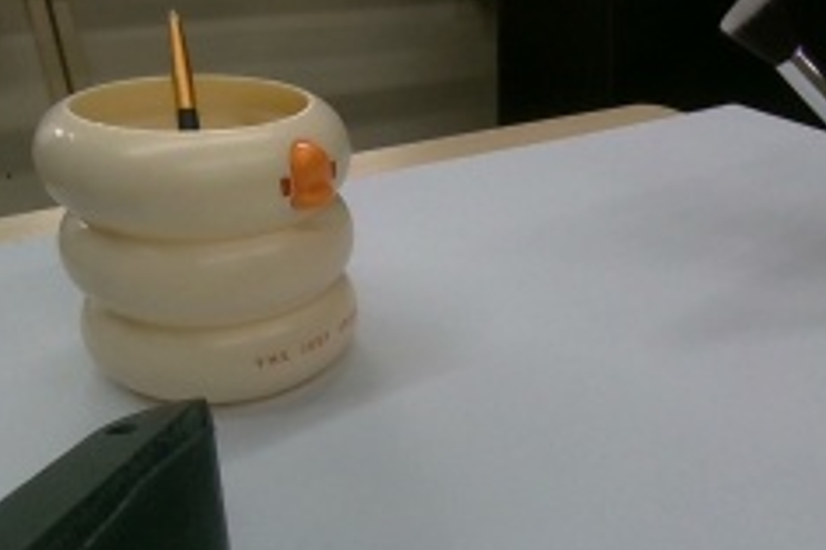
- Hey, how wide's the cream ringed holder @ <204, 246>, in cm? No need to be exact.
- 10 centimetres
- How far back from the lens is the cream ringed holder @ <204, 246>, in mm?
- 246 millimetres
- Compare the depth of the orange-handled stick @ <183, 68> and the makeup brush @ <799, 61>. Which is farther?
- the makeup brush
